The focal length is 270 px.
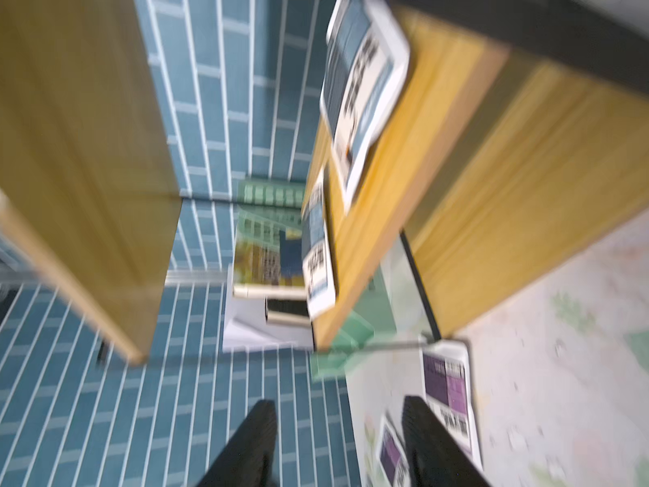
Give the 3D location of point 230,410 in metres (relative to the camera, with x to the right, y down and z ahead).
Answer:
(-0.236, 0.396, 0.687)

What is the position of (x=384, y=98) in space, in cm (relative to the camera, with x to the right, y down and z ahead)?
(3.1, -6.9, 14.2)

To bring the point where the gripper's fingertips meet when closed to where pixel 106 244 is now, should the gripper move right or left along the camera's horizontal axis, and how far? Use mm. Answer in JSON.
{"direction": "left", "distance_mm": 153}

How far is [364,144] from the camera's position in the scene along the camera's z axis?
16.5 centimetres

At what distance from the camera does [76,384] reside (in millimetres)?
661

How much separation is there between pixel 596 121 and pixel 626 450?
21.7 cm

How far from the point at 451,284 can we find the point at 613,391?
0.546ft

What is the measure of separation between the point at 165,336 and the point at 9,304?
1.295ft

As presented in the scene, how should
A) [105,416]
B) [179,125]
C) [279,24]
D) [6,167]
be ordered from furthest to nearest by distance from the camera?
1. [105,416]
2. [179,125]
3. [279,24]
4. [6,167]

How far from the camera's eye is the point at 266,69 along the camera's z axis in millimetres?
430

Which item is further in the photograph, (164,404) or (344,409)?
(344,409)

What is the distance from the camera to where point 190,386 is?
700mm

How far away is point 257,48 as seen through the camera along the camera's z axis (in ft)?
1.337

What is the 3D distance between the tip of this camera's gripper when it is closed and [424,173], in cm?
10.3

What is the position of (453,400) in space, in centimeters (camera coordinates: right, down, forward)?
(16.2, 18.3, 33.4)

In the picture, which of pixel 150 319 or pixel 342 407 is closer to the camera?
pixel 150 319

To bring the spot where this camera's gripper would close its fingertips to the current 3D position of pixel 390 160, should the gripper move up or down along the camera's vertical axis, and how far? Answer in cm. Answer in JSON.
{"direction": "up", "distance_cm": 9.7}

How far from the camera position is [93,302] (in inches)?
7.16

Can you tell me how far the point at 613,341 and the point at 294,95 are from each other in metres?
0.479

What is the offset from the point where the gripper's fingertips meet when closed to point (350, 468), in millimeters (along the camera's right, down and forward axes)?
(63, 474, 578)

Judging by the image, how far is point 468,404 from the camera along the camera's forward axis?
0.311 meters

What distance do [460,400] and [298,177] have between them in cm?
46.6

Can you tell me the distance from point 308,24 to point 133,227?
1.135ft

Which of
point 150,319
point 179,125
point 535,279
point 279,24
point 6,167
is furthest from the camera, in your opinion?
point 179,125

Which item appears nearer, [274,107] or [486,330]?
[486,330]

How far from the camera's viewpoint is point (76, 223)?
15.9cm

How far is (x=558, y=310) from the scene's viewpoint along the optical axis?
22.6cm
